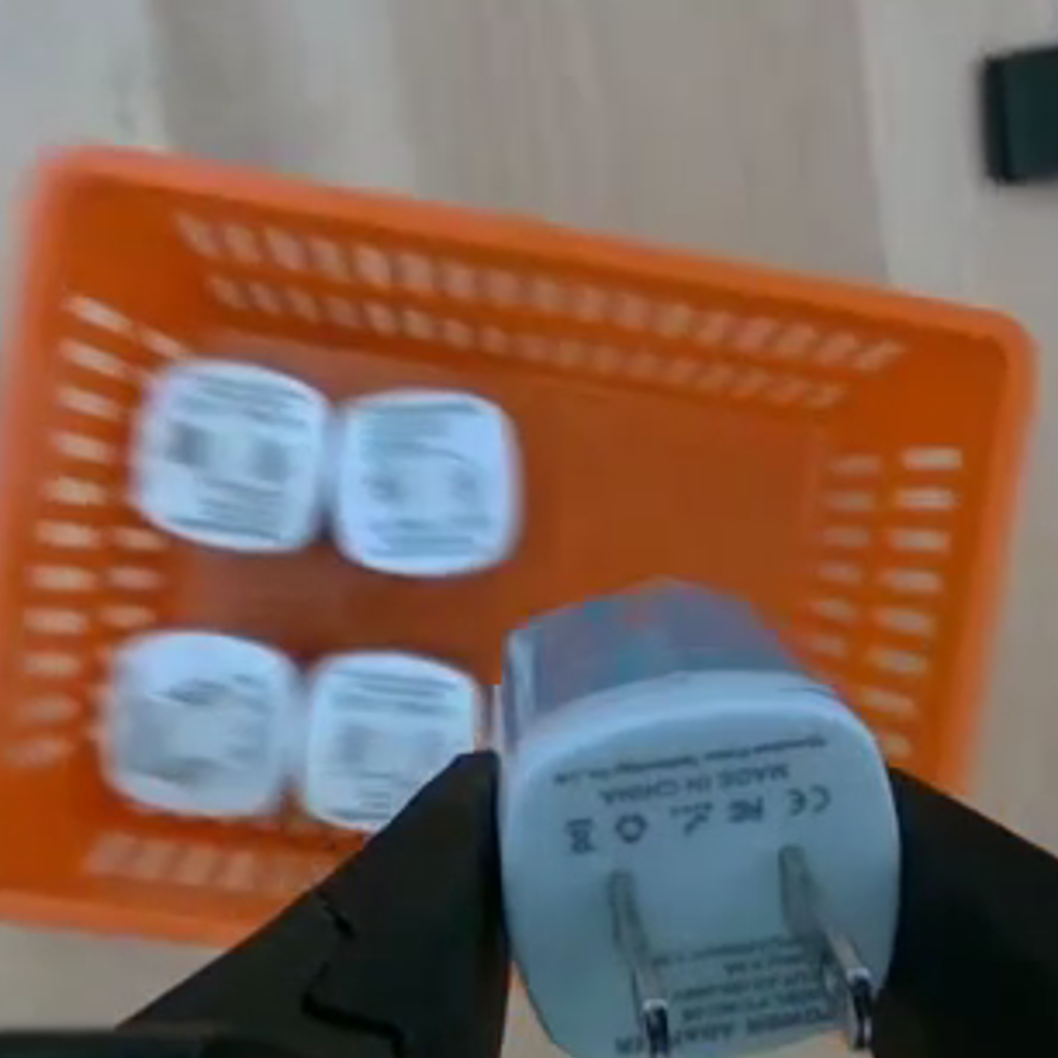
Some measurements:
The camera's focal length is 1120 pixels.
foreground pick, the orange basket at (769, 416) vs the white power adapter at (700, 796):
white power adapter
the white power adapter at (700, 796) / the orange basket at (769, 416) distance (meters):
0.153
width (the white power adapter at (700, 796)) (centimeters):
2.8
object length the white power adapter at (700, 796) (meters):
0.041
